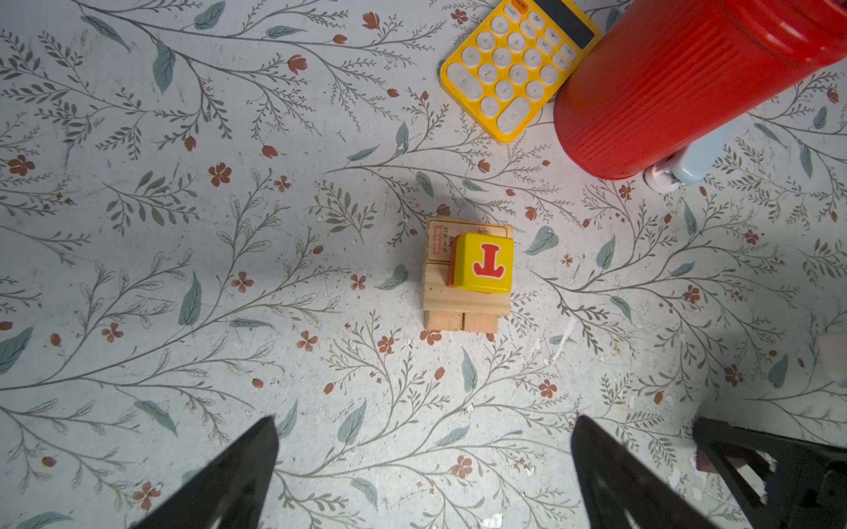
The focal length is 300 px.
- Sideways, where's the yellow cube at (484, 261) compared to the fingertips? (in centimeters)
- Something like 3.6 centimeters right.
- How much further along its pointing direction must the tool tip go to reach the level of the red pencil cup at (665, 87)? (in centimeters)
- That'd be 14.7 centimeters.
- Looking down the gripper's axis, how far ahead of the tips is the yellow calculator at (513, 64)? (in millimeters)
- About 245 millimeters along the axis.
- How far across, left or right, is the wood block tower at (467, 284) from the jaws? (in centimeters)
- Best guess: 2.6 centimeters right.
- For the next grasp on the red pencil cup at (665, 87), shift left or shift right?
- Right, no doubt.
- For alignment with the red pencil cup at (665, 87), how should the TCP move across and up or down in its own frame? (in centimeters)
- The gripper should go 15.2 centimeters right and 9.7 centimeters up.
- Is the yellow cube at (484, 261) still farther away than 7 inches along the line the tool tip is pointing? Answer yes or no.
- no
